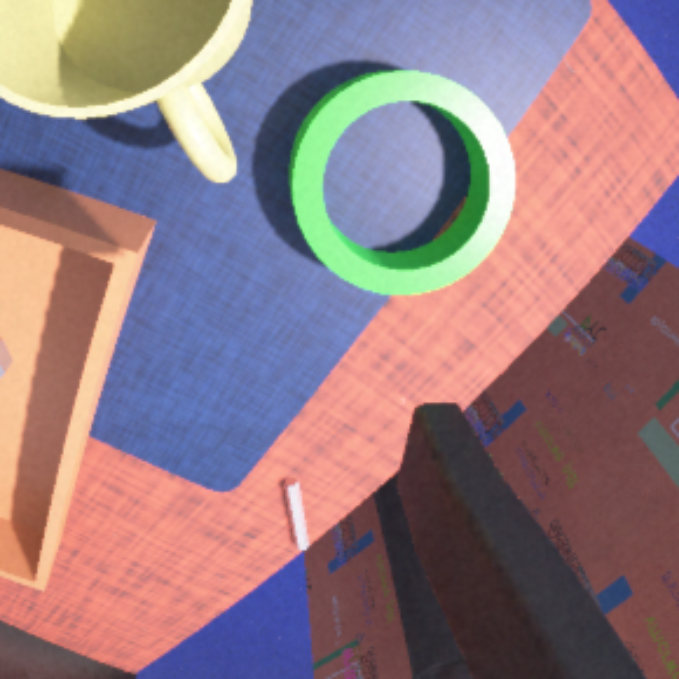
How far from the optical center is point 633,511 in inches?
17.18

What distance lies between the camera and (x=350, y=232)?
0.834 feet

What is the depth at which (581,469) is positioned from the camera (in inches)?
20.17

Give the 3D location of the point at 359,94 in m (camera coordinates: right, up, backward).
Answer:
(0.011, 0.098, -0.201)

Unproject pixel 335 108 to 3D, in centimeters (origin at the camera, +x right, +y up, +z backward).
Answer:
(0.1, 9.3, -20.3)

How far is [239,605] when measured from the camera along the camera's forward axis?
67.07 inches

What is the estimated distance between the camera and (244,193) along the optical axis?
23.7 centimetres

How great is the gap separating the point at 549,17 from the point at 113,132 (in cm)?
21.3

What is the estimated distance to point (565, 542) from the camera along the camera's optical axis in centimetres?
47.7

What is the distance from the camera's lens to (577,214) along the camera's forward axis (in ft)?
0.872

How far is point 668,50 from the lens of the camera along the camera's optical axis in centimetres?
99.2

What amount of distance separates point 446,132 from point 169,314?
0.535ft

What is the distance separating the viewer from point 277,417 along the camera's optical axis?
0.300 metres

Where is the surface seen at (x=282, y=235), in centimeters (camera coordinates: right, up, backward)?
(-2.6, 5.0, -25.0)
